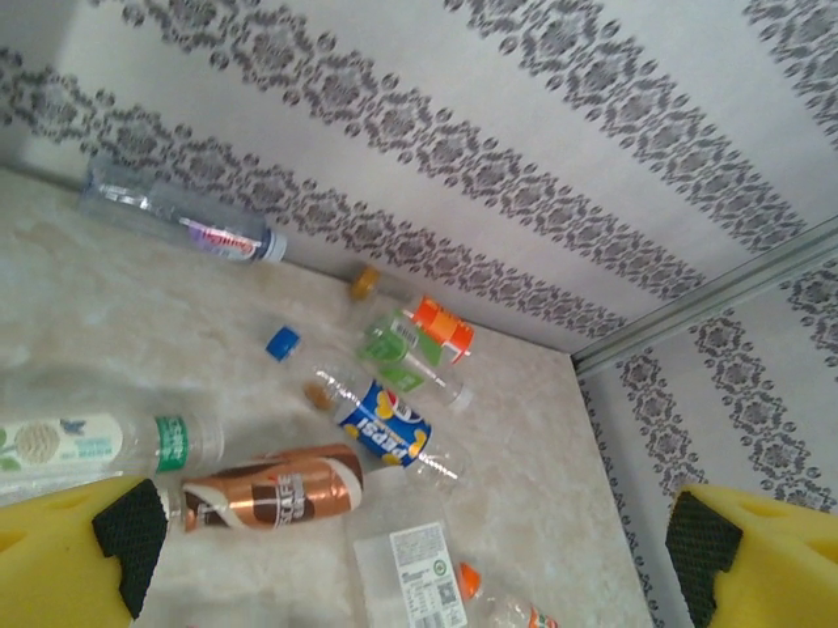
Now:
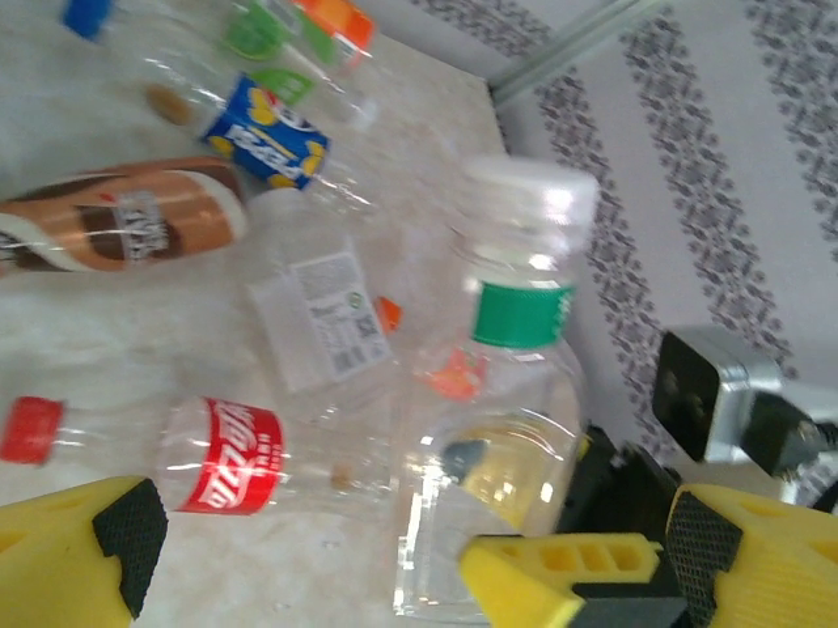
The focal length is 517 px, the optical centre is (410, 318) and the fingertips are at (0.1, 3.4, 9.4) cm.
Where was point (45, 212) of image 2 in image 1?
[232, 485]
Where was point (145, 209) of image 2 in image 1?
[295, 488]
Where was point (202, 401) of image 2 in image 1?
out of view
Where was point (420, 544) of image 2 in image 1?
out of view
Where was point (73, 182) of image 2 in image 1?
[253, 466]
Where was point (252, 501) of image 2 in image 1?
out of view
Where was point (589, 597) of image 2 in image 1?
out of view
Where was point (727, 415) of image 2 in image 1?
out of view
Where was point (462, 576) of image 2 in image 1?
out of view
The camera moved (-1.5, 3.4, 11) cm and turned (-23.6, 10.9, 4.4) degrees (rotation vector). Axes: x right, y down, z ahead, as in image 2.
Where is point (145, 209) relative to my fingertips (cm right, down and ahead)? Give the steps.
In image 1: (295, 488)
Lens distortion: small
With the camera's turn undone = (295, 488) rotated by (23.6, -10.9, -4.4) degrees = (199, 284)
Disparity in y = 284 − 209 = 75 px
Pixels from centre = 284 − 318 = -34 px
Depth = (focal length × move down − pixels from centre × move ahead) / disparity = (517 × 3.4 − (-34) × 11) / 75 = (1757.8 − (-374)) / 75 = 2131.8 / 75 = 28.4 cm
Right of the camera = (x − centre x) × depth / focal length = (145 − 410) × 28.4 / 517 = -14.6 cm
Down from the camera = (y − centre y) × depth / focal length = (209 − 318) × 28.4 / 517 = -6.0 cm
Offset = (right, down, depth) − fingertips = (-14.6, -6.0, 28.4) − (0.1, 3.4, 9.4) = (-14.7, -9.4, 19.0) cm
Between the fingers? no
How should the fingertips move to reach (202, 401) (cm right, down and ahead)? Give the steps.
In image 1: out of view, so can't triangulate
Depth ≈ 28.0 cm
Right of the camera = (x − centre x) × depth / focal length = (202 − 410) × 28.0 / 517 = -11.3 cm
Down from the camera = (y − centre y) × depth / focal length = (401 − 318) × 28.0 / 517 = 4.5 cm
Offset = (right, down, depth) − fingertips = (-11.3, 4.5, 28.0) − (0.1, 3.4, 9.4) = (-11.4, 1.1, 18.6) cm
Between the fingers? no
